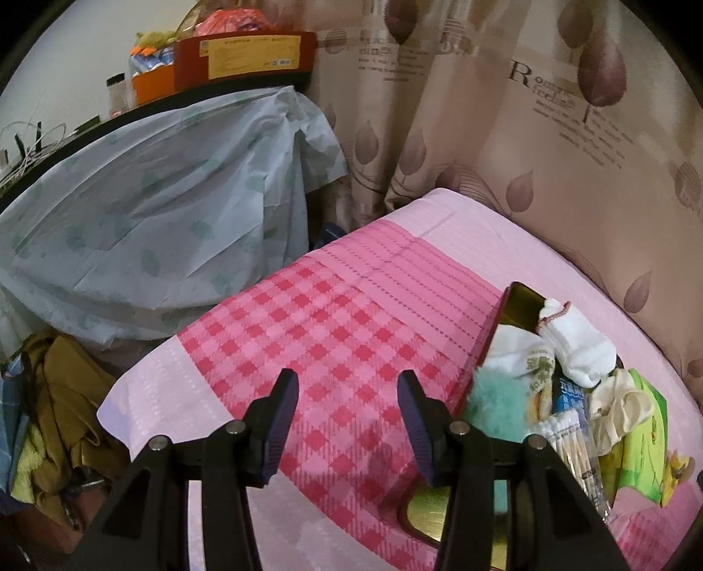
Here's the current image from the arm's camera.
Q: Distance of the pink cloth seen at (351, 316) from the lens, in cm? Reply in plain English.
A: Roughly 23.7 centimetres from the viewpoint.
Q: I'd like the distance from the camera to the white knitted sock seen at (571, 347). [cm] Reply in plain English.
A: 15.3 centimetres from the camera.
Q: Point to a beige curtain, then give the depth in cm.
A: (527, 132), 30.1 centimetres
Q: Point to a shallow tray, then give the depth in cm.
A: (520, 303), 22.0 centimetres
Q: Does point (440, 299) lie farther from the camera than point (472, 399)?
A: Yes
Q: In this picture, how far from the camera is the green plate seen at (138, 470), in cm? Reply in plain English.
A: I can't find the green plate in this picture.
